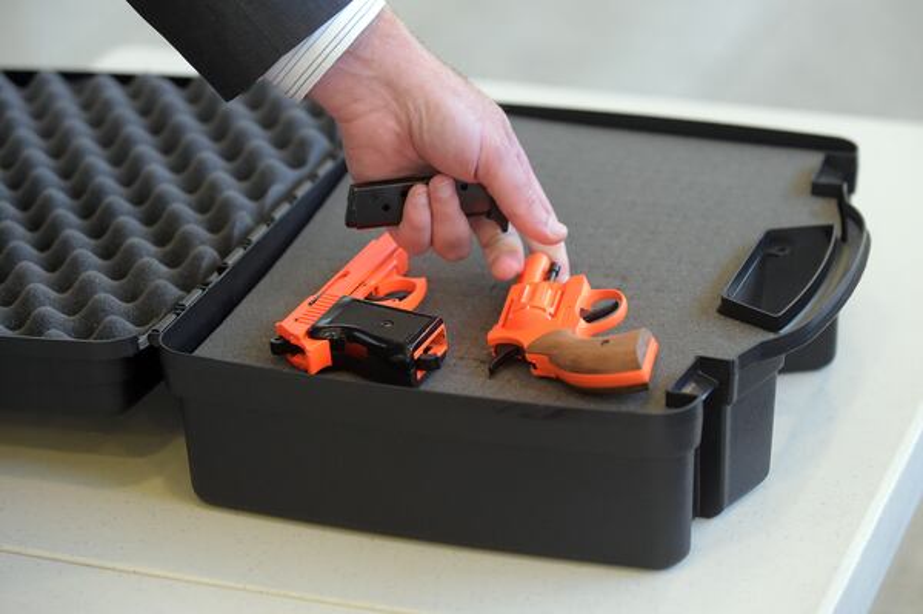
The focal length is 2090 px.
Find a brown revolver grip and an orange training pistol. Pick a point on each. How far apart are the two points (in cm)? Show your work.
Brown revolver grip: pixel (600, 357), depth: about 120.0 cm
Orange training pistol: pixel (366, 322), depth: about 125.9 cm
Difference across the image: about 13.8 cm
Depth difference = 125.9 - 120.0 = 5.9 cm
Total distance = sqrt(difference across the image^2 + depth difference^2) = sqrt(13.8^2 + 5.9^2) = 15.0 cm
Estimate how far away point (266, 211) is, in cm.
147.2
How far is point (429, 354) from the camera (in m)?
1.240
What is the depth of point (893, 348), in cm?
143.4
